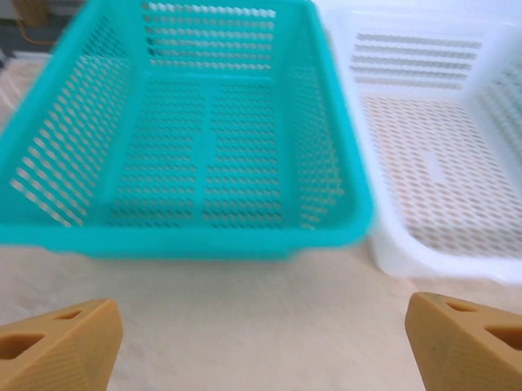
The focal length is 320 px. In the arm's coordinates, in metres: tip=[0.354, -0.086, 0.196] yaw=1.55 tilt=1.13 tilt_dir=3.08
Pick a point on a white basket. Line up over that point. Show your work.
White basket: at (424, 264)
Where the gripper would land: (238, 389)
Error right in the image ≈ 0.105 m
Error up in the image ≈ 0.053 m
Image right, in the arm's axes = (cos(yaw), sin(yaw)) = (cos(1.55), sin(1.55)) = (0.021, 1.000)
Image up, in the arm's axes = (-sin(yaw), cos(yaw)) = (-1.000, 0.021)
Move = error right · image right + error up · image up = 0.105 · (0.021, 1.000) + 0.053 · (-1.000, 0.021) = (-0.051, 0.106) m
Target = tip + move = (0.354, -0.086) + (-0.051, 0.106) = (0.303, 0.020) m
Distance to move = √((-0.051)² + 0.106²) = 0.118 m
Lined up to begin with (within 0.02 m)? 0.118 ≥ 0.02, so no
